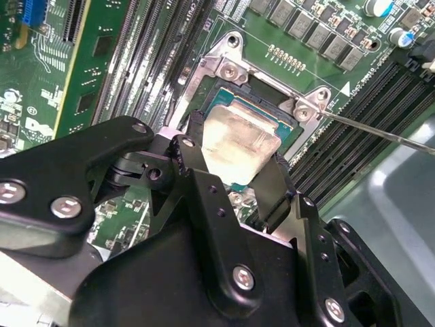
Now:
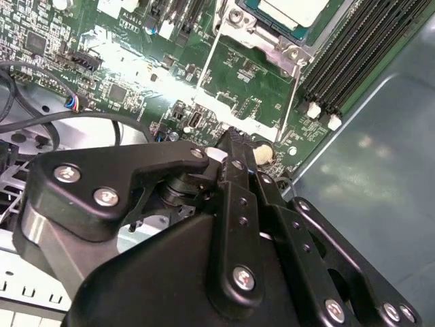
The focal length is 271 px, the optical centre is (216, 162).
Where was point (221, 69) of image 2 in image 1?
hidden
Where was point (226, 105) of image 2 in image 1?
hidden
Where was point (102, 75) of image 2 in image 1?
hidden
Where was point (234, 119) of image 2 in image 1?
hidden
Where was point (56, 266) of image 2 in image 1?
on the gripper
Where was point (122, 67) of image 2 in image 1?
hidden
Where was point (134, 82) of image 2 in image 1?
hidden
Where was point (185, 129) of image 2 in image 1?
hidden
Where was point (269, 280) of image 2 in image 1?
on the gripper
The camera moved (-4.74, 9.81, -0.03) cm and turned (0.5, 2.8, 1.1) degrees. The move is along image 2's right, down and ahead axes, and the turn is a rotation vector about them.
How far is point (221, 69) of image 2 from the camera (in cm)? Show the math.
In image 1: hidden, so can't triangulate
Depth by eye ≈ 19.1 cm
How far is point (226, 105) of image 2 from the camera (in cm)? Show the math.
In image 1: hidden, so can't triangulate
Depth by eye ≈ 20.7 cm
